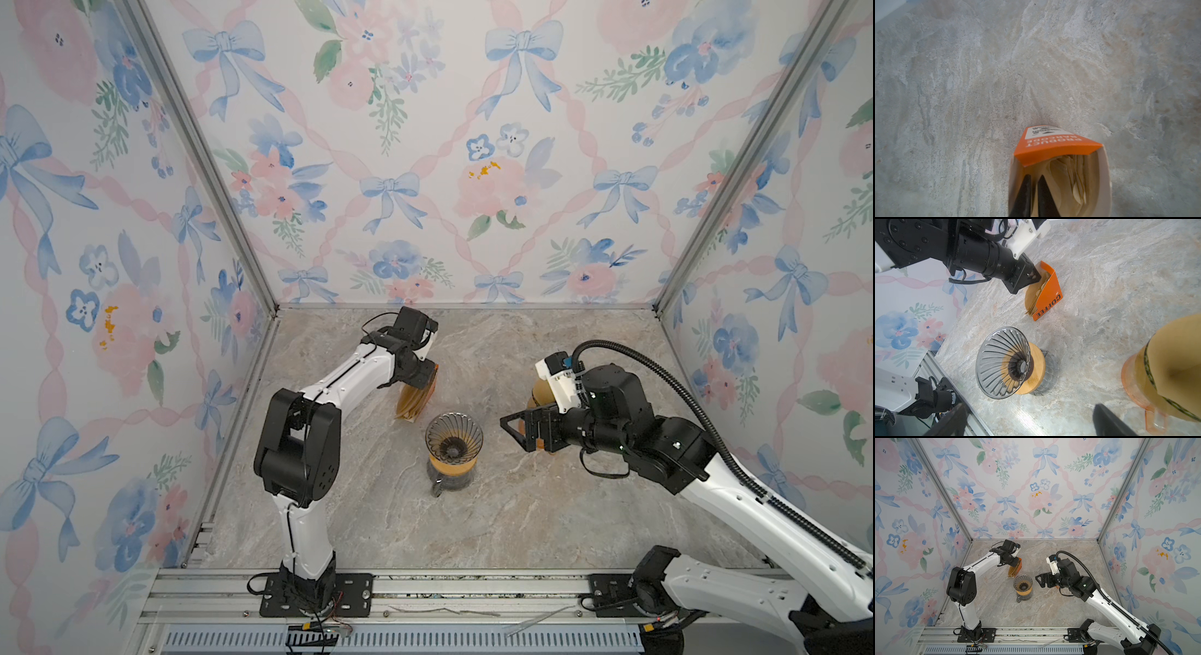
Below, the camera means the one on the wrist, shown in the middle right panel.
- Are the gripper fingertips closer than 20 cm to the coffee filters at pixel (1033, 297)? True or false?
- false
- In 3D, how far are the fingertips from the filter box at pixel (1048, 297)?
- about 31 cm
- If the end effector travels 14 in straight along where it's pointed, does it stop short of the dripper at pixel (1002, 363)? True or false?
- false
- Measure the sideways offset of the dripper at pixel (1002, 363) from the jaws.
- left: 5 cm
